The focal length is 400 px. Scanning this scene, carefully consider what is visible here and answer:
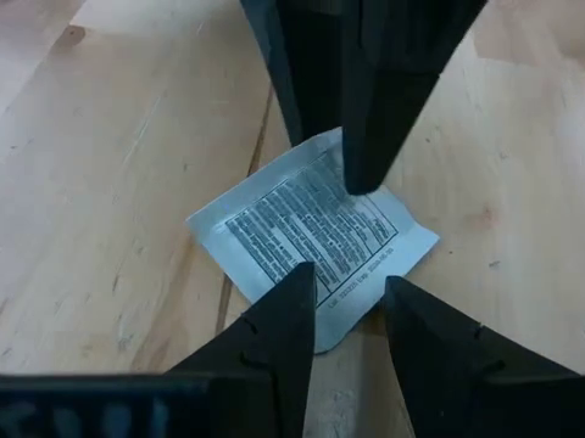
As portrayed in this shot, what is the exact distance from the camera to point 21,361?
88 millimetres

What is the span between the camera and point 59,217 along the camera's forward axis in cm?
10.3

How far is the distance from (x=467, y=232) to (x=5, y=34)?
0.542 feet

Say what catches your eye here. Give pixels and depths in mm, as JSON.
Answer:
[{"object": "printed packet", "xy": [310, 239], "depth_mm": 104}]

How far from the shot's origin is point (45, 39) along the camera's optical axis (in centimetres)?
14.0

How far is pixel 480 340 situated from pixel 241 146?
82 mm

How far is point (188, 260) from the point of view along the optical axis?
98 millimetres

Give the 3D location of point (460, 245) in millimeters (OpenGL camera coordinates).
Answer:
(46, -7, -106)

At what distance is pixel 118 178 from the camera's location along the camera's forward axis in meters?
0.11

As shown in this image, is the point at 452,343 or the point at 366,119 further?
the point at 366,119

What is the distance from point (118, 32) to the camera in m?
0.14

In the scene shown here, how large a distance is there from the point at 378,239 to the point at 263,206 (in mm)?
32

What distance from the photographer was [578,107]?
145 mm

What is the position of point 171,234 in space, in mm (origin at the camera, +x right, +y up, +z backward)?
(-31, -4, -101)

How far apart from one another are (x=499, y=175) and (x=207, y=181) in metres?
0.09

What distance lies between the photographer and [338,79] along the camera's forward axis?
0.374 feet

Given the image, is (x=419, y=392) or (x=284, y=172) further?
(x=284, y=172)
